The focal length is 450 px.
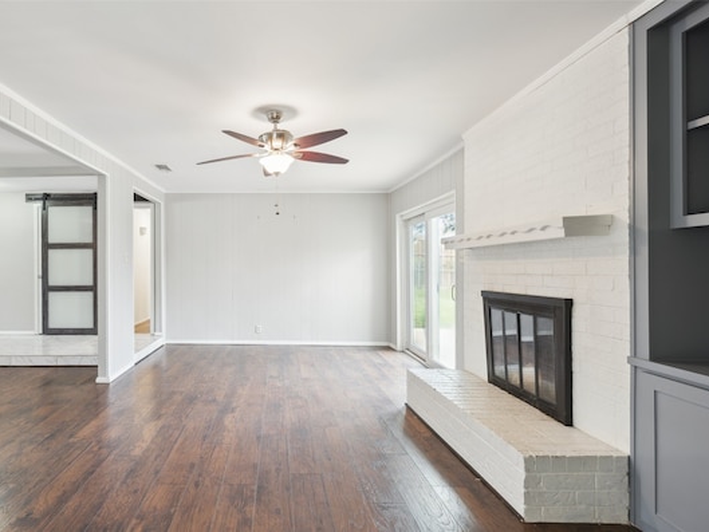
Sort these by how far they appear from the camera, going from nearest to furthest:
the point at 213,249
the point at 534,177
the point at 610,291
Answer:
1. the point at 610,291
2. the point at 534,177
3. the point at 213,249

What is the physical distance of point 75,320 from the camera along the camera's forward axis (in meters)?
7.48

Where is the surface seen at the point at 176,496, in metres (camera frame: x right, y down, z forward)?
(-1.00, 1.29, 2.51)

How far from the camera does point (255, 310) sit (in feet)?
23.8

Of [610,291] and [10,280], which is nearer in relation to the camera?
[610,291]

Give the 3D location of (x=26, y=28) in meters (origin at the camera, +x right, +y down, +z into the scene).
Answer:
(-1.69, -1.22, 2.31)

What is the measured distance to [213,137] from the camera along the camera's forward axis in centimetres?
421

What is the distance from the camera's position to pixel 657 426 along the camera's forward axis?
6.83ft

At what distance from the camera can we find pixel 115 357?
5.20 m

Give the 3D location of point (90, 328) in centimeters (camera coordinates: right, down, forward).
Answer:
(-439, 105, 744)

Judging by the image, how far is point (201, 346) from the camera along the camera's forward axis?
23.3ft

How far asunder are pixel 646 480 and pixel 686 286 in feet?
3.11

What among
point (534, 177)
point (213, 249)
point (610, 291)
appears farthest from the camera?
point (213, 249)

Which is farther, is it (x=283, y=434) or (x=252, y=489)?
(x=283, y=434)

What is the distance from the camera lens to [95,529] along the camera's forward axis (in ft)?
7.21

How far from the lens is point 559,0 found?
211 cm

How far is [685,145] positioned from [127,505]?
3337 millimetres

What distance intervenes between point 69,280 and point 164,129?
4872 millimetres

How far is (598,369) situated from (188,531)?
90.1 inches

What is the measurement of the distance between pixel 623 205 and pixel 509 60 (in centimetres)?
112

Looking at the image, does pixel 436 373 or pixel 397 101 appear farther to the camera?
pixel 436 373

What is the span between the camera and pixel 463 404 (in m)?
3.08

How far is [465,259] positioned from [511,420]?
5.42 ft
